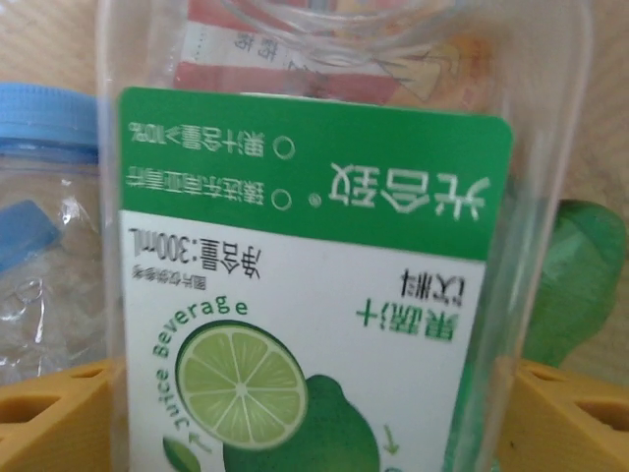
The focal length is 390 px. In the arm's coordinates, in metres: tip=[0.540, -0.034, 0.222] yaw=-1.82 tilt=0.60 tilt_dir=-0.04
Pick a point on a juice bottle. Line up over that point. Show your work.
Juice bottle: at (306, 296)
Spot straight below the gripper: (315, 373)
Offset right in the image ≈ 0.003 m
Offset up in the image ≈ 0.020 m
Image right, in the arm's axes = (cos(yaw), sin(yaw)) = (cos(-1.82), sin(-1.82)) = (-0.247, -0.969)
Image up, in the arm's axes = (-sin(yaw), cos(yaw)) = (0.969, -0.247)
Move = offset right · image right + offset up · image up = 0.003 · (-0.247, -0.969) + 0.020 · (0.969, -0.247) = (0.019, -0.008) m
Target = tip + move = (0.540, -0.034) + (0.019, -0.008) = (0.559, -0.042) m
Length of the move = √(0.019² + (-0.008)²) = 0.021 m
Lined up to begin with (within 0.02 m)? 0.021 ≥ 0.02, so no
